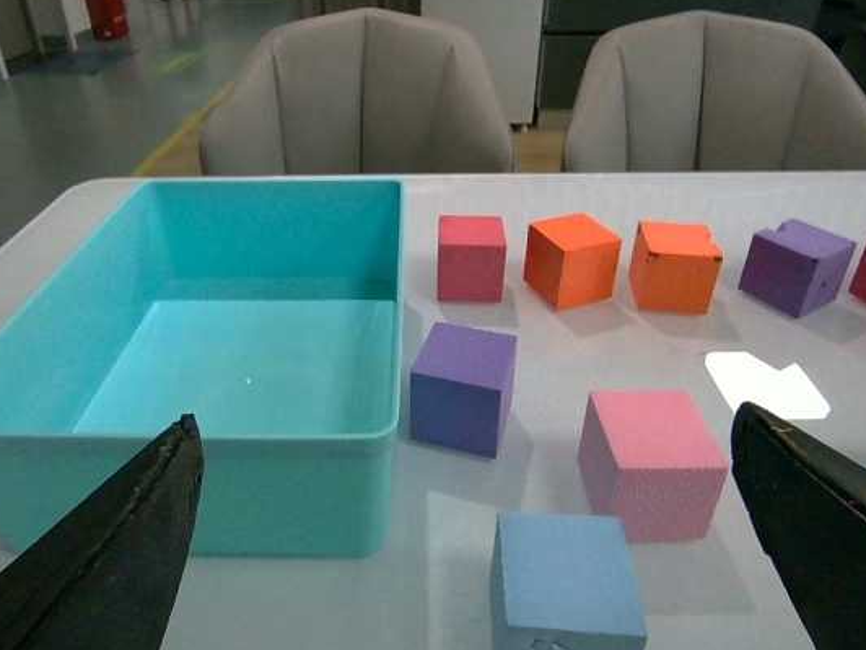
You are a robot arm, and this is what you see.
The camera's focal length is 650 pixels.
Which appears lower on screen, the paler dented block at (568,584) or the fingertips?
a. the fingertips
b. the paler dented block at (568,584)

b

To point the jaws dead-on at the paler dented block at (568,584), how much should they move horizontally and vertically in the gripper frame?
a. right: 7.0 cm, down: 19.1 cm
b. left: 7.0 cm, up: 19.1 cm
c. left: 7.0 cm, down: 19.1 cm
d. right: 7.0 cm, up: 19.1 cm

a

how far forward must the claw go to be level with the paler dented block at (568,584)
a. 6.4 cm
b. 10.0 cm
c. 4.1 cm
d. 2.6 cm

b

